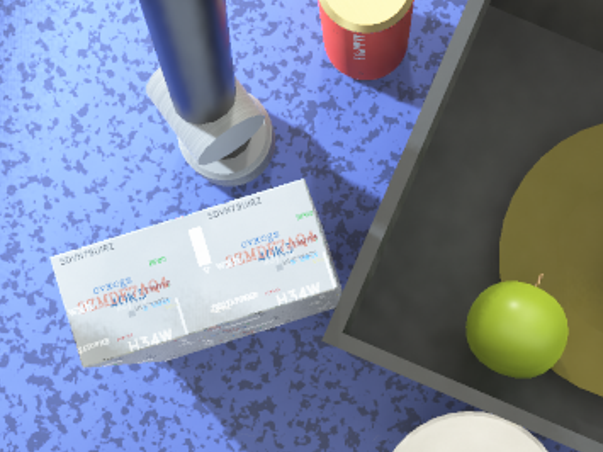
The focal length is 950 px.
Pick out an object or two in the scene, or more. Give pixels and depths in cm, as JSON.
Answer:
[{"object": "can", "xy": [366, 5], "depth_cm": 63.5}, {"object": "plate", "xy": [595, 269], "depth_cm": 71.6}]

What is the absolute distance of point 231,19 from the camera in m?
0.767

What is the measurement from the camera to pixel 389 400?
2.368 feet

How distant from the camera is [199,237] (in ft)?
1.735

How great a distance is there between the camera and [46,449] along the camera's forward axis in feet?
2.411

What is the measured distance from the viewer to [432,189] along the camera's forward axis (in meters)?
0.736
